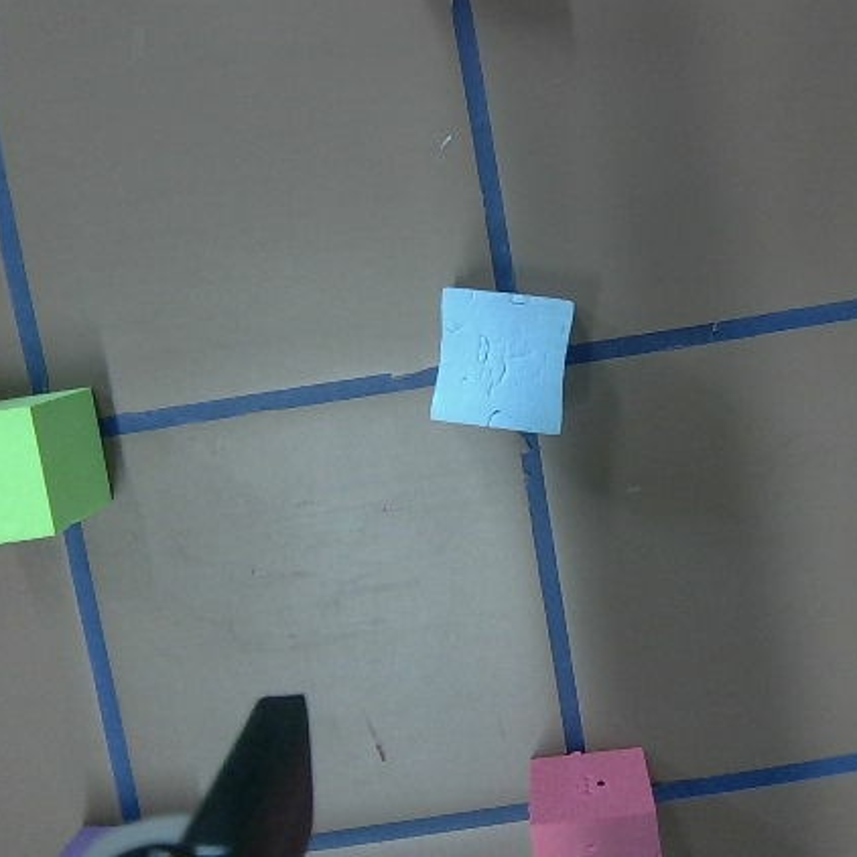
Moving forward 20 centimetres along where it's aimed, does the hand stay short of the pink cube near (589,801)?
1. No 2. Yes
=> 2.
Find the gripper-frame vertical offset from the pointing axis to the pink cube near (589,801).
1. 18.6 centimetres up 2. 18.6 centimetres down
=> 2.
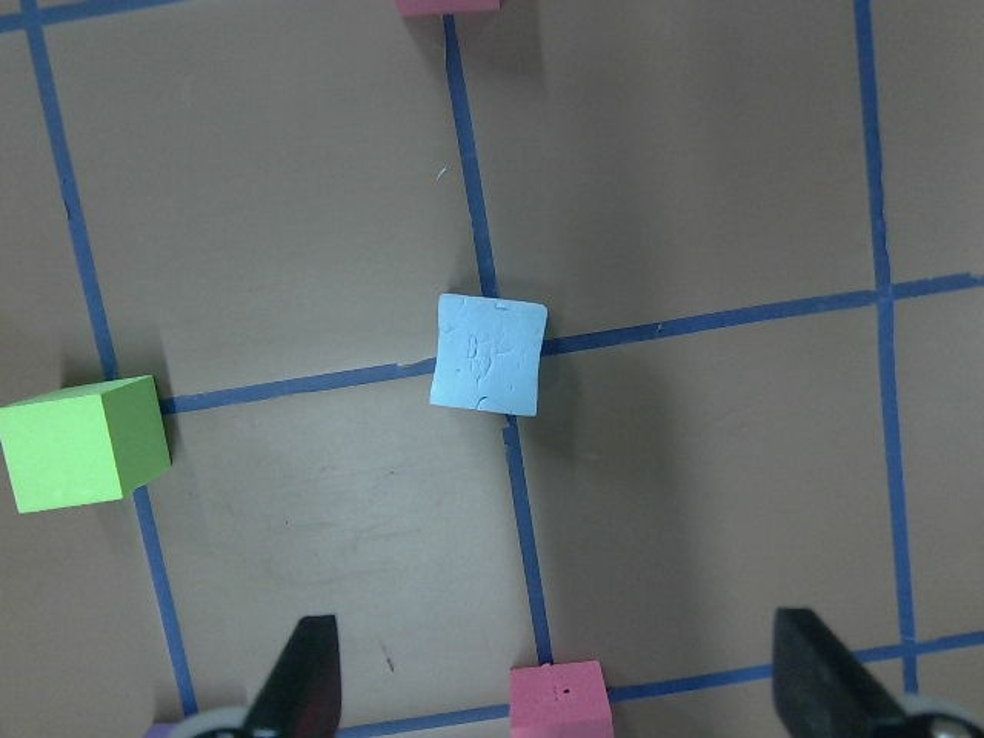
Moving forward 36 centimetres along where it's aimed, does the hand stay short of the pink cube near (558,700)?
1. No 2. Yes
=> 1.
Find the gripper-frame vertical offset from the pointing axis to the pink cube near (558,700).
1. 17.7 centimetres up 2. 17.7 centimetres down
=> 2.
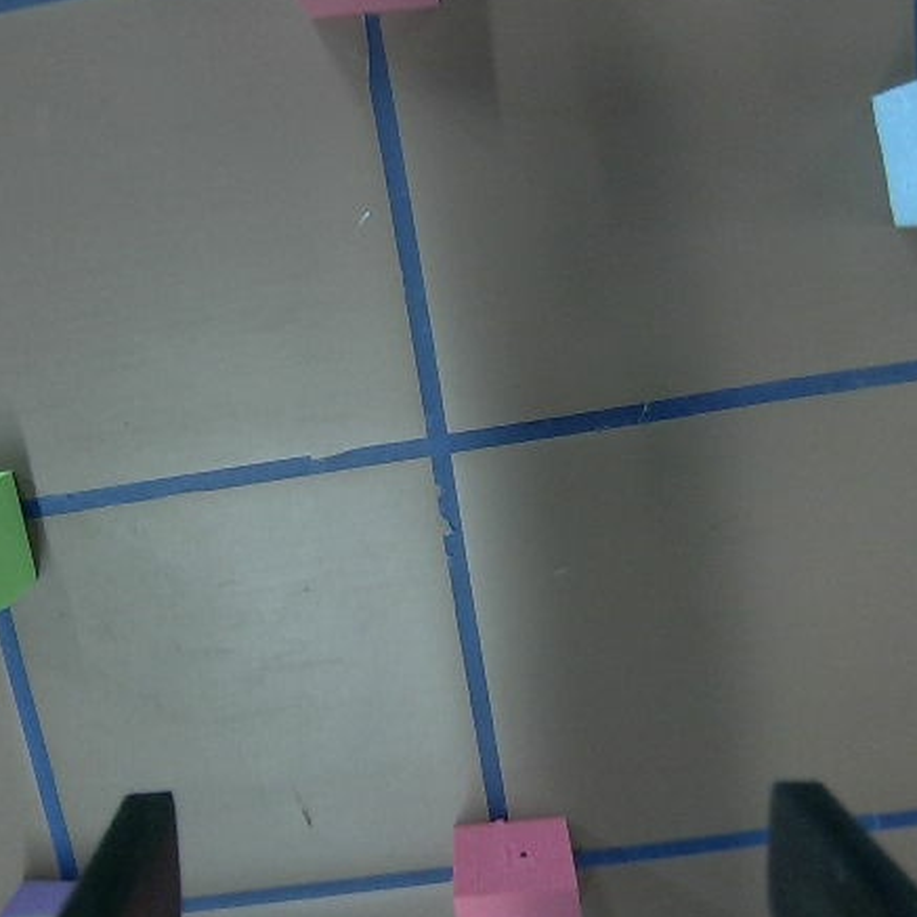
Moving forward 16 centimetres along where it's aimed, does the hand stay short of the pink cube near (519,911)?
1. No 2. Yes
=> 2.
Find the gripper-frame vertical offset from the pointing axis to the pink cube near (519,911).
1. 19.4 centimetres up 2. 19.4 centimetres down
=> 2.
